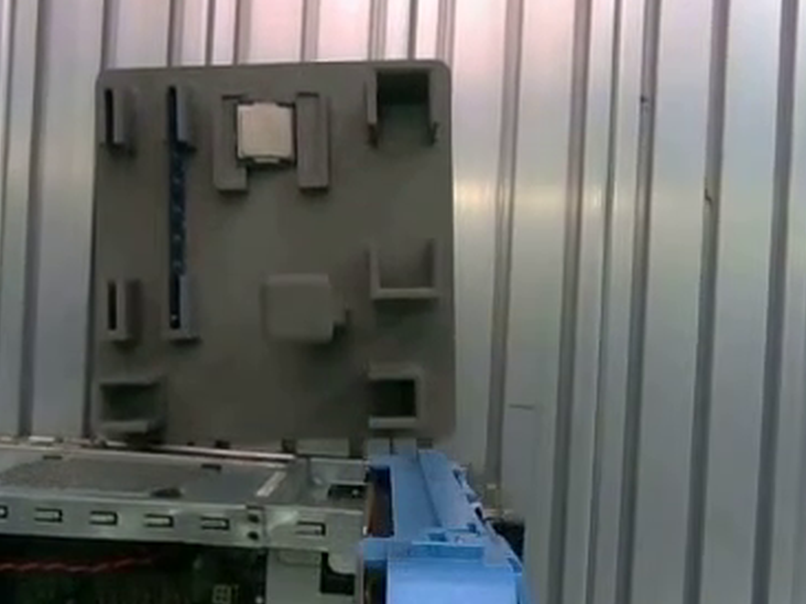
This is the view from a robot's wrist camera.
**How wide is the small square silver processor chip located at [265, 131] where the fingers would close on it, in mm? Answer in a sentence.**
Width-wise, the small square silver processor chip located at [265, 131] comes in at 31 mm.

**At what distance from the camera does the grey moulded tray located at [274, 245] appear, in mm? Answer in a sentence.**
Along the camera's viewing axis, the grey moulded tray located at [274, 245] is 507 mm out.

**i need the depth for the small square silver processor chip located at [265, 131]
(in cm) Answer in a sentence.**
The small square silver processor chip located at [265, 131] sits 49.7 cm from the camera.

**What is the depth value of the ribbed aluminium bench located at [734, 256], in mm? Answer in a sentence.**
The ribbed aluminium bench located at [734, 256] lies at roughly 509 mm from the camera.

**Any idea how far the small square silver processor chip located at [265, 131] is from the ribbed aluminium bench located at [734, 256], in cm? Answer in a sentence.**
Measured point to point, the small square silver processor chip located at [265, 131] and the ribbed aluminium bench located at [734, 256] are 28.1 cm apart.

